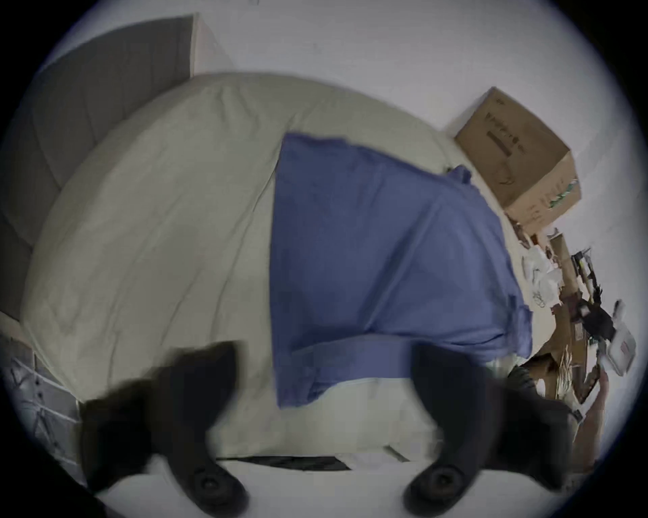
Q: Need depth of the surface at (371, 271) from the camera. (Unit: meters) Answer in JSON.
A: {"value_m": 0.234}
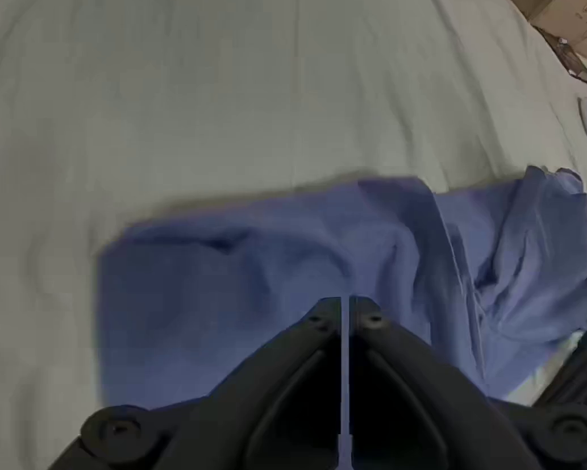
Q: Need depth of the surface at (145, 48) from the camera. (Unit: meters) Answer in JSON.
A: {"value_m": 0.199}
